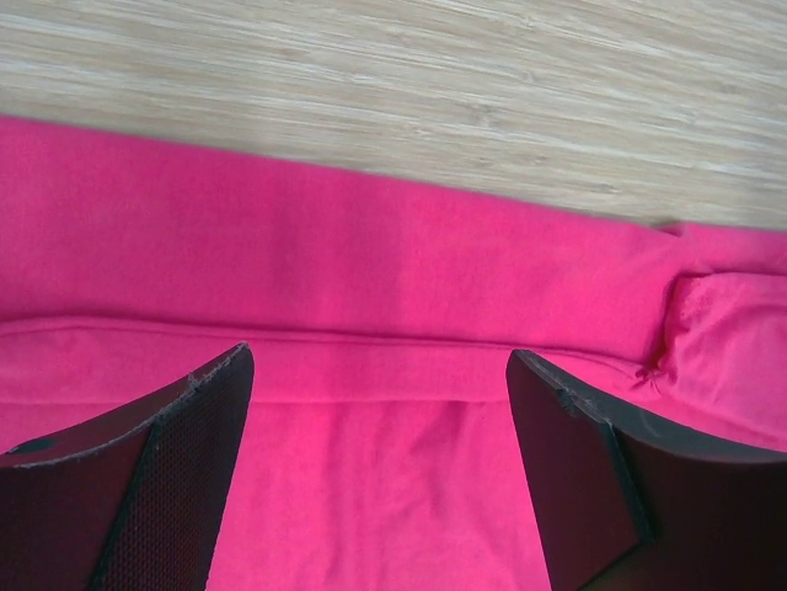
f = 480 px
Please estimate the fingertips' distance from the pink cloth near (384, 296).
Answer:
Distance is 10 cm.
